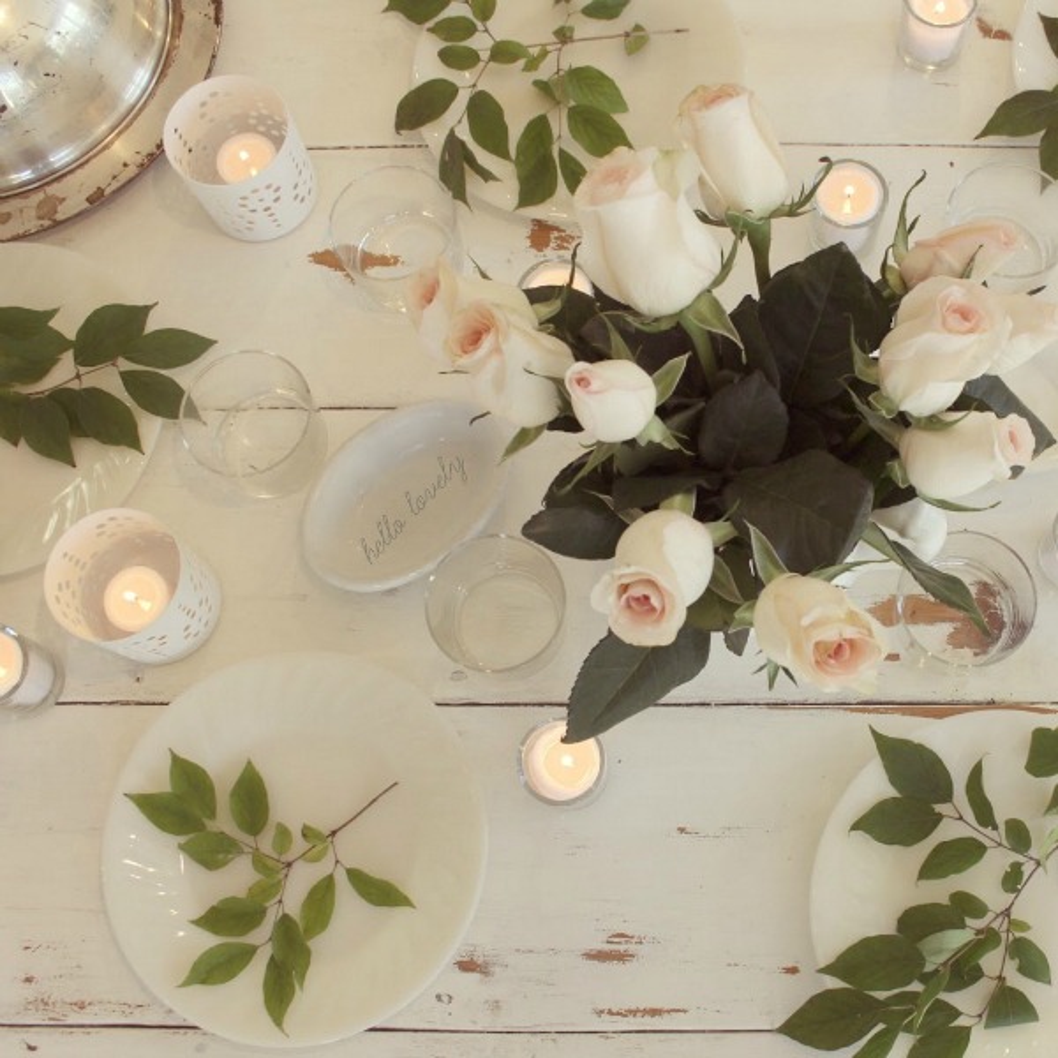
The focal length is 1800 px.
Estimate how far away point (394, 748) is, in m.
1.10
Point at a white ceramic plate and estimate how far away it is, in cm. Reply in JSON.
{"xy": [321, 787], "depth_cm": 111.3}
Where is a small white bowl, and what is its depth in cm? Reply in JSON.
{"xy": [402, 494], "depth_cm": 113.8}
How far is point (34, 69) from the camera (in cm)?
118.3
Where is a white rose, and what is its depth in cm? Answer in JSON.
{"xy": [644, 231], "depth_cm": 80.2}
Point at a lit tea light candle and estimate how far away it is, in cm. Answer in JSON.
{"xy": [849, 205], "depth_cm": 115.0}
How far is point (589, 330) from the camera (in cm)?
89.9
